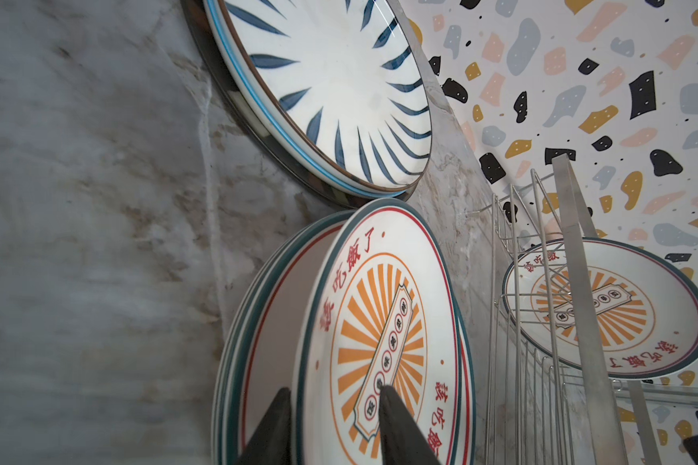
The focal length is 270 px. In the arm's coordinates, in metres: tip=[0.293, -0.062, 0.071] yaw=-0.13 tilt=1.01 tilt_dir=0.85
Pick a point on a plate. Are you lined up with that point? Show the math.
Plate: at (653, 313)
Where the gripper would land if lowered vertically: (316, 403)
Gap right in the image ≈ 0.391 m
Gap up in the image ≈ 0.048 m
Image right, in the arm's axes = (cos(yaw), sin(yaw)) = (cos(-0.13), sin(-0.13)) = (0.992, -0.130)
Image up, in the arm's axes = (-sin(yaw), cos(yaw)) = (0.130, 0.992)
Move = gap right · image right + gap up · image up = 0.391 · (0.992, -0.130) + 0.048 · (0.130, 0.992) = (0.394, -0.003) m
Goal = tip + move = (0.293, -0.062) + (0.394, -0.003) = (0.687, -0.065) m
Length of the move = √(0.394² + (-0.003)²) = 0.394 m
Lined up (within 0.02 m)? 0.394 ≥ 0.02, so no
